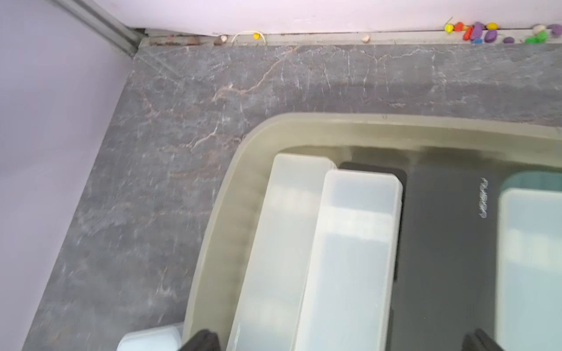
- From where the camera stands, is the surface at column 301, row 313 or the surface at column 170, row 335 closer?
- the surface at column 301, row 313
- hey which is further back, the surface at column 292, row 270 or the surface at column 173, row 206
- the surface at column 173, row 206
- If you stretched a string from the surface at column 170, row 335 straight to the surface at column 306, row 185, how long would it be? A rough figure will do. Say it as you would aloud.
- twenty centimetres
- Give the 3D distance separating the surface at column 66, row 312 and the surface at column 292, row 270. A rough figure will do. Say it as you would aloud.
- thirty-four centimetres
- Let me know the depth of the surface at column 147, row 26. A rough figure will do. Say it as you would aloud.
- fifty-three centimetres
- Compare the surface at column 66, row 312 with the surface at column 306, row 185: which one is closer to the camera?
- the surface at column 306, row 185
